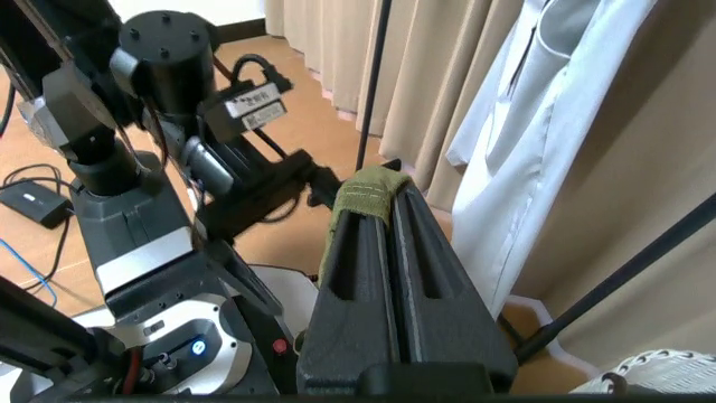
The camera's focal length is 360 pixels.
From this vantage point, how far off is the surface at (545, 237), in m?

About 0.936 meters from the camera.

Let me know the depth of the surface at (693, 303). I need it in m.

That's 0.672 meters.

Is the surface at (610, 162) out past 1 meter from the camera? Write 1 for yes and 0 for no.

0

